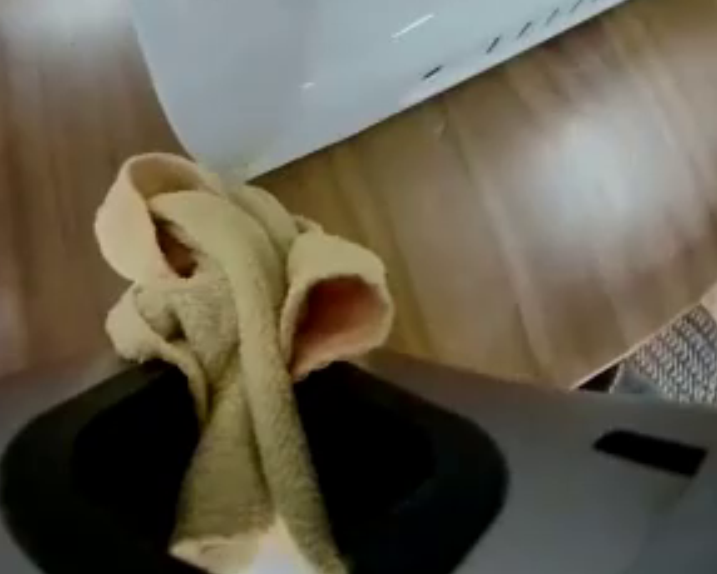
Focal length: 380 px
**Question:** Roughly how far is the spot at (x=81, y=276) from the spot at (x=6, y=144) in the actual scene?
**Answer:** 95 mm

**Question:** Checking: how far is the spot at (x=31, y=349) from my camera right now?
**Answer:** 154 mm

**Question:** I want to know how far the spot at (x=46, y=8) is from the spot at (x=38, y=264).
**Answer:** 161 mm

